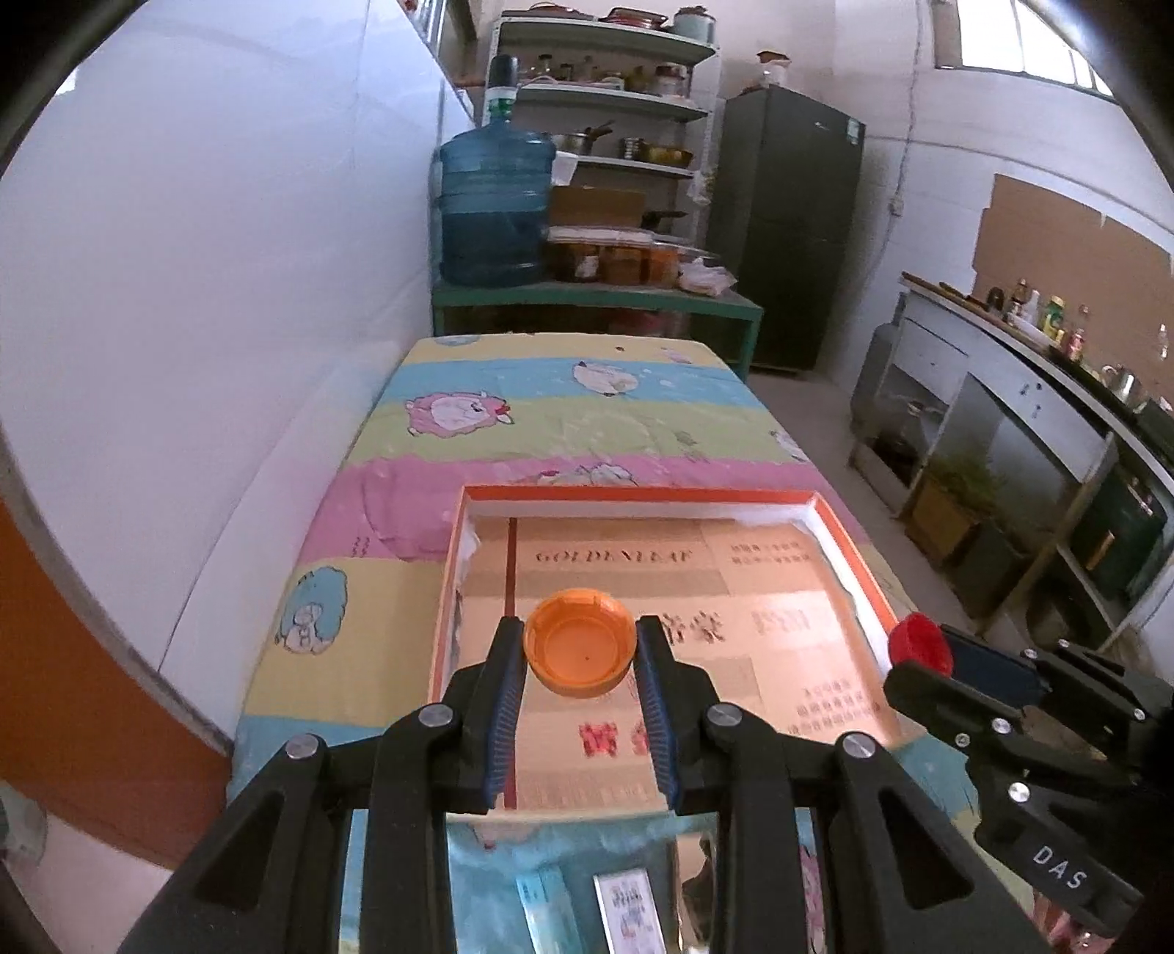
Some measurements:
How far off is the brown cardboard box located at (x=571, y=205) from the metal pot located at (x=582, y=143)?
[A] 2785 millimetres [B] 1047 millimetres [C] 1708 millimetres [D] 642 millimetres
[B]
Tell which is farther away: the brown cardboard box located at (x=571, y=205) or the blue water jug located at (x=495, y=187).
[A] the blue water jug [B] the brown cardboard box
[B]
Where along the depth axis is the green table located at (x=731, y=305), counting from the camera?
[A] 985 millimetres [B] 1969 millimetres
[A]
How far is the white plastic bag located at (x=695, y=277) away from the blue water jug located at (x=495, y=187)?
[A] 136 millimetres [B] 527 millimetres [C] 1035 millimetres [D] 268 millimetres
[B]
